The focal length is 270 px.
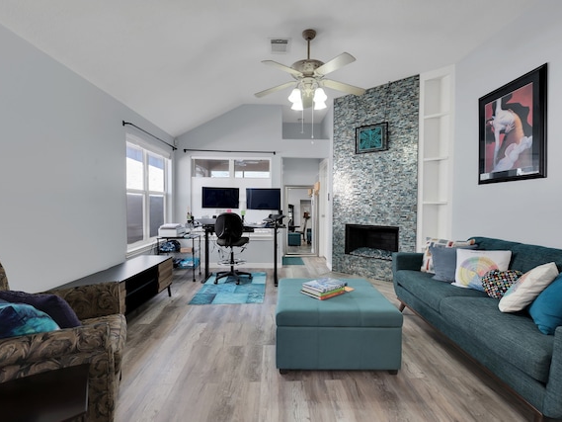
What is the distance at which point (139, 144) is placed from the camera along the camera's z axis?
399 cm

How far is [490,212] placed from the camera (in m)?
2.83

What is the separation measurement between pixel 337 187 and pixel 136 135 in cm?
315

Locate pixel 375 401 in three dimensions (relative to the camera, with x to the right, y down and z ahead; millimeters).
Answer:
(575, 1153, 1650)

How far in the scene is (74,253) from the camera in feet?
8.42

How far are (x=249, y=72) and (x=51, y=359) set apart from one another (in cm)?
366

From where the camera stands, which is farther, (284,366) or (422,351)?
(422,351)

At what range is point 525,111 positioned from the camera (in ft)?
7.84

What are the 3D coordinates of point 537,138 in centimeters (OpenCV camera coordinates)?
(217, -61, 227)

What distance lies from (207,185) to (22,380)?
4.41 metres

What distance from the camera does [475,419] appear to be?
4.92 feet

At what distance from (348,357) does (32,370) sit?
1.69 meters

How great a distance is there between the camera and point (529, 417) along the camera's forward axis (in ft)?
4.93

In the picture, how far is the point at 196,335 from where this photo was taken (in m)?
2.50

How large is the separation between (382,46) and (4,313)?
380 cm

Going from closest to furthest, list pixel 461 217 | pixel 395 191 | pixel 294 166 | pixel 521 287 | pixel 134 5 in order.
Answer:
pixel 521 287 < pixel 134 5 < pixel 461 217 < pixel 395 191 < pixel 294 166

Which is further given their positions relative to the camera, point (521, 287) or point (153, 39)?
point (153, 39)

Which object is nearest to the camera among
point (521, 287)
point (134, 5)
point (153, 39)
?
point (521, 287)

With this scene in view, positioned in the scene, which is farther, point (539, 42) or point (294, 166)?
point (294, 166)

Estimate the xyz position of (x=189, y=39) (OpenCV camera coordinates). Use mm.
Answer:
(-893, -1676, 2694)

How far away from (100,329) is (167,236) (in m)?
3.13

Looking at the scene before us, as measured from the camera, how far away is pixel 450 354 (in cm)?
219

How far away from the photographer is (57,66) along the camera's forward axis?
231 centimetres
